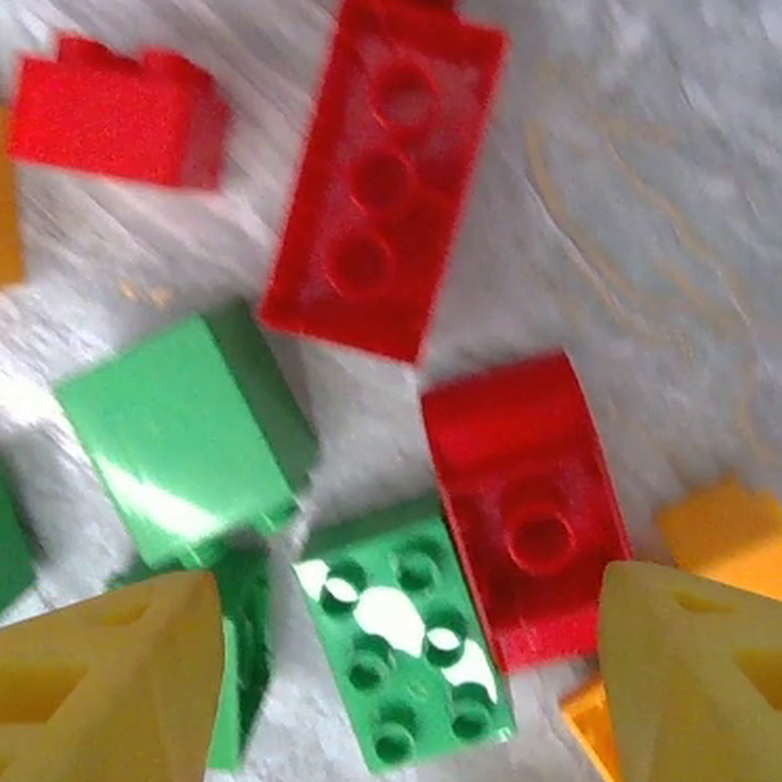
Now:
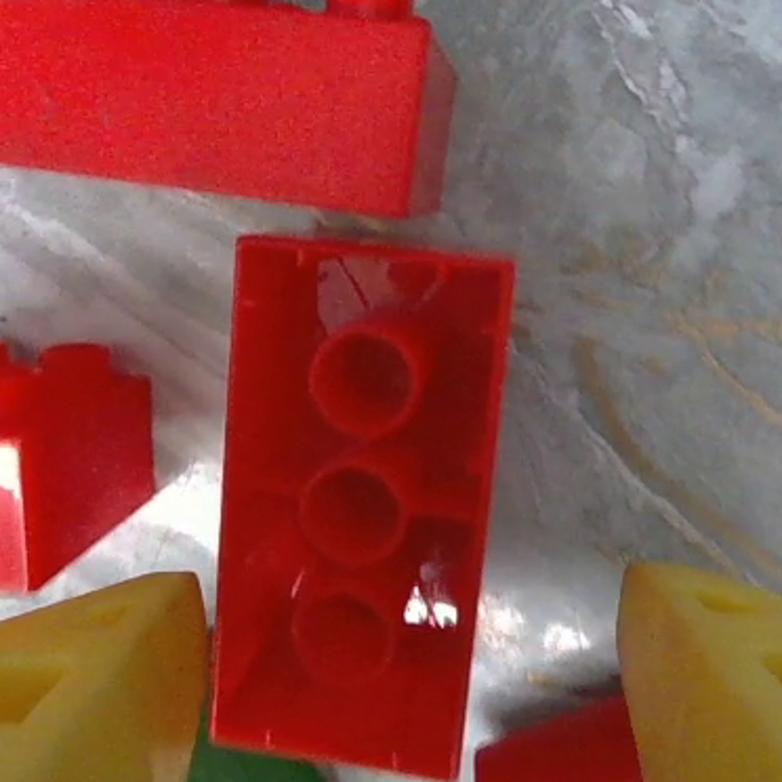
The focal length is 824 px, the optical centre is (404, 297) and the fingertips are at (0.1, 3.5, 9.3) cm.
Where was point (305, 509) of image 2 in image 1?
[354, 176]
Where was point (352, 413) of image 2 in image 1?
[392, 118]
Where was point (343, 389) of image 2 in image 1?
[389, 103]
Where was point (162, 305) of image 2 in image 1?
[248, 54]
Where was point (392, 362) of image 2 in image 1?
[422, 91]
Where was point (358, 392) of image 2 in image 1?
[398, 106]
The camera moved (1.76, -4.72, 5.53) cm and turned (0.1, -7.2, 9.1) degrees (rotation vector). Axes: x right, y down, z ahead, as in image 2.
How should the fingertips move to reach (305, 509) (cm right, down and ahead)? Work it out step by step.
Same point in image 1: (354, 176)
Lens distortion: small
Without the rotation = (354, 176) rotated by (-0.1, 7.2, -9.1) degrees = (439, 179)
Parallax in y = 179 − 509 = -330 px
Pixels from centre = 179 − 297 = -118 px
Depth = (focal length × move down − pixels from centre × move ahead) ÷ parallax = (824 × (-4.72) − (-118) × 5.53) ÷ (-330) = (-3889.28 − (-652.54)) ÷ (-330) = -3236.74 ÷ (-330) = 9.8 cm
Right of the camera = (x − centre x) × depth ÷ focal length = (305 − 404) × 9.8 ÷ 824 = -1.2 cm
Down from the camera = (y − centre y) × depth ÷ focal length = (509 − 297) × 9.8 ÷ 824 = 2.5 cm
From the fingertips = (right, down, depth) − fingertips = (-1.2, 2.5, 9.8) − (0.1, 3.5, 9.3) = (-1.3, -1.0, 0.5) cm
Between the fingers? maybe
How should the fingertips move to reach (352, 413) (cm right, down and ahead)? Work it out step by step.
Same point in image 1: (392, 118)
Lens distortion: small
Without the rotation = (392, 118) rotated by (-0.1, 7.2, -9.1) degrees = (467, 115)
Parallax in y = 115 − 413 = -298 px
Pixels from centre = 115 − 297 = -182 px
Depth = (focal length × move down − pixels from centre × move ahead) ÷ parallax = (824 × (-4.72) − (-182) × 5.53) ÷ (-298) = (-3889.28 − (-1006.46)) ÷ (-298) = -2882.82 ÷ (-298) = 9.7 cm
Right of the camera = (x − centre x) × depth ÷ focal length = (352 − 404) × 9.7 ÷ 824 = -0.6 cm
Down from the camera = (y − centre y) × depth ÷ focal length = (413 − 297) × 9.7 ÷ 824 = 1.4 cm
From the fingertips = (right, down, depth) − fingertips = (-0.6, 1.4, 9.7) − (0.1, 3.5, 9.3) = (-0.7, -2.1, 0.4) cm
Between the fingers? no
